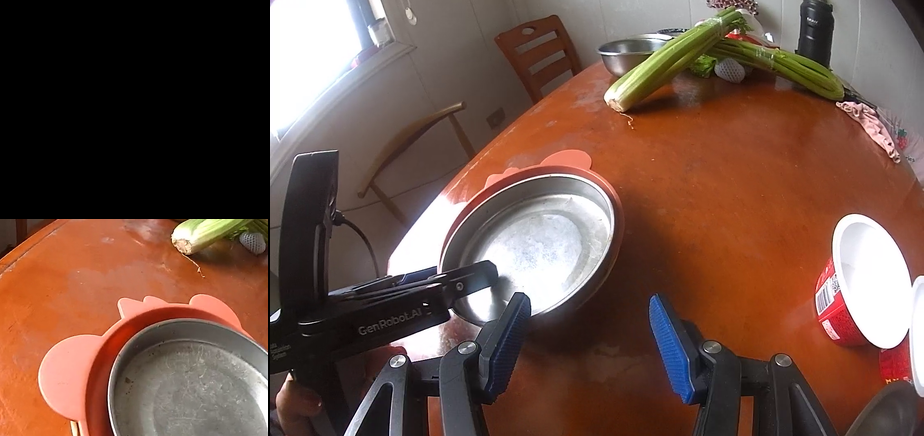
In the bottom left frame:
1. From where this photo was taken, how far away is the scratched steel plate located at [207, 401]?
About 0.138 metres.
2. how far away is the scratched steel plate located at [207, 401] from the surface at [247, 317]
About 0.183 metres, straight-line.
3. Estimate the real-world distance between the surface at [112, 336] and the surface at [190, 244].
They're about 0.236 metres apart.
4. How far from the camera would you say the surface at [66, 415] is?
Looks like 0.097 metres.
